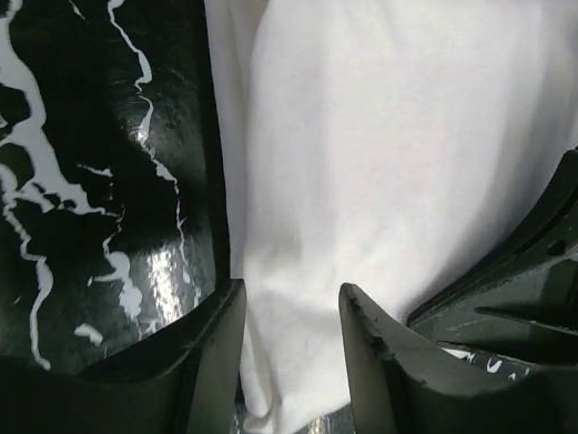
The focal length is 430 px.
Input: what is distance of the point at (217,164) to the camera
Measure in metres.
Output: 0.173
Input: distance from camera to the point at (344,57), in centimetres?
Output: 17.3
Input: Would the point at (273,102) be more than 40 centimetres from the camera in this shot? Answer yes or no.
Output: No
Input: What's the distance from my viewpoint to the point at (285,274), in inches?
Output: 7.2
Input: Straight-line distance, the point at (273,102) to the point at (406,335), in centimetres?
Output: 10.4
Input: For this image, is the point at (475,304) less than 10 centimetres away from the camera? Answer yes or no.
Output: No
